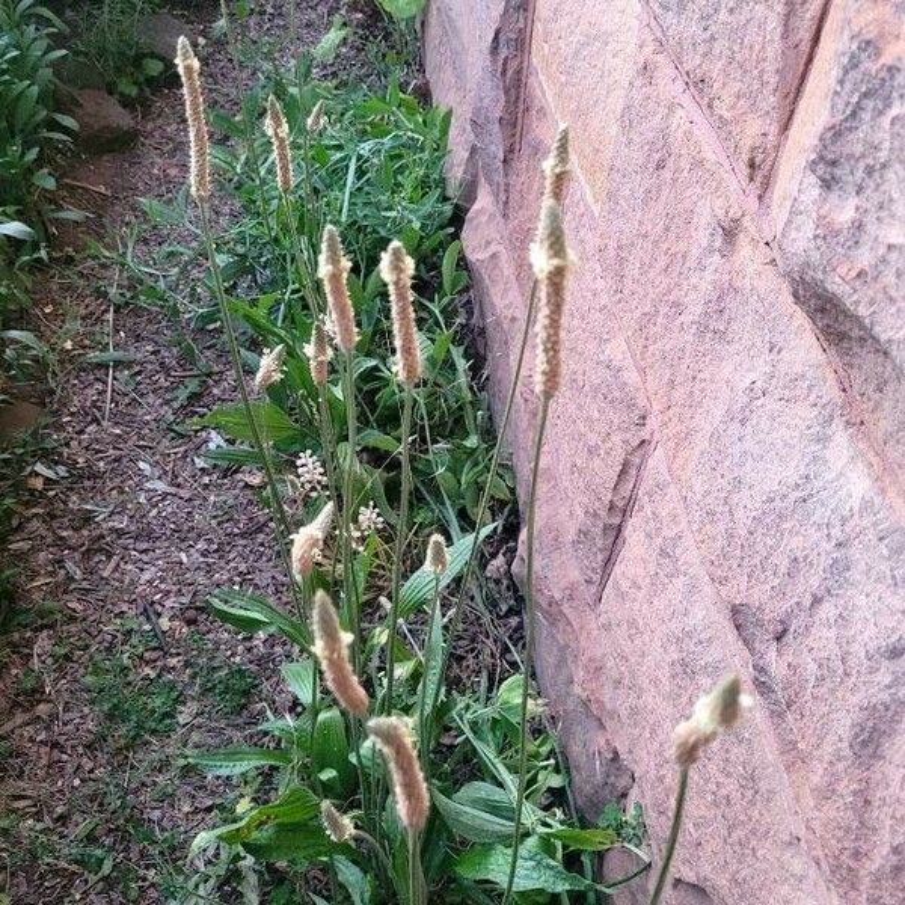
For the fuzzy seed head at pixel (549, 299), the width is 0.9 cm.
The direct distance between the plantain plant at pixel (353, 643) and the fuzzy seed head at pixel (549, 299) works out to 42.7 cm.
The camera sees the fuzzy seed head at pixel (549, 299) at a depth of 61.0 cm.
